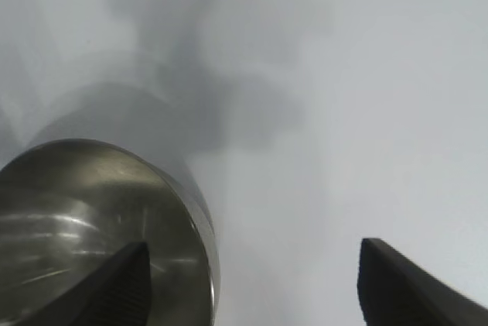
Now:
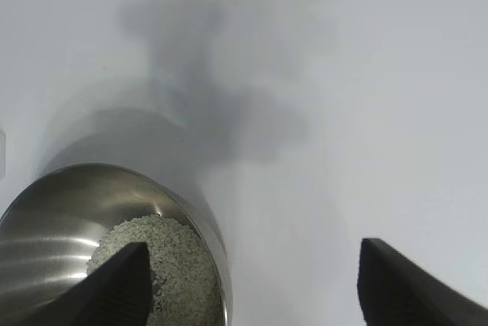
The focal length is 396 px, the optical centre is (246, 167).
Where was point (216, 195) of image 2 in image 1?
[204, 173]
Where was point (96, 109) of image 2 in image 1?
[79, 84]
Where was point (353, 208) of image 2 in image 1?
[340, 187]
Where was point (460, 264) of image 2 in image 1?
[443, 241]
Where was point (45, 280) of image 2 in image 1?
[29, 258]
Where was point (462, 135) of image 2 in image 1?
[449, 114]
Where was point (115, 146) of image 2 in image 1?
[100, 123]
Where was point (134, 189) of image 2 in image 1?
[119, 166]
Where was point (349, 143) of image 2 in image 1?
[338, 122]
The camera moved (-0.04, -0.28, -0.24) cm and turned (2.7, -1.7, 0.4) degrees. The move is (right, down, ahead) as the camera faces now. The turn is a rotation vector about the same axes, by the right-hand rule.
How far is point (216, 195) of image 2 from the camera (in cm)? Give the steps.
Same point in image 1: (204, 173)
Lens distortion: small
Corrected for the turn = (204, 173) rotated by (-2.7, 1.7, -0.4) degrees = (216, 192)
Parallax in y = 192 − 195 = -3 px, too small to triangulate
Depth ≈ 34.9 cm
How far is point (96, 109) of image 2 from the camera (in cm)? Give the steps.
Same point in image 1: (79, 84)
Lens distortion: small
Corrected for the turn = (79, 84) rotated by (-2.7, 1.7, -0.4) degrees = (94, 105)
Parallax in y = 105 − 109 = -4 px, too small to triangulate
Depth ≈ 38.6 cm
